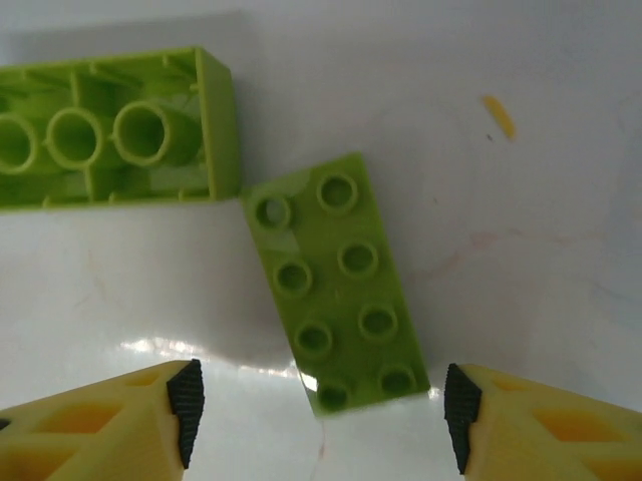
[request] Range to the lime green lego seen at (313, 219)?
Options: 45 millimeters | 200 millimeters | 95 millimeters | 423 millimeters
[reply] 95 millimeters
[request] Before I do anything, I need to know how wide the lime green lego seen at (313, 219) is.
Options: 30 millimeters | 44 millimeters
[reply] 30 millimeters
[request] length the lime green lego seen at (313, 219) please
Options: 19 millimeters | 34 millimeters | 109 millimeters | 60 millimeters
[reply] 60 millimeters
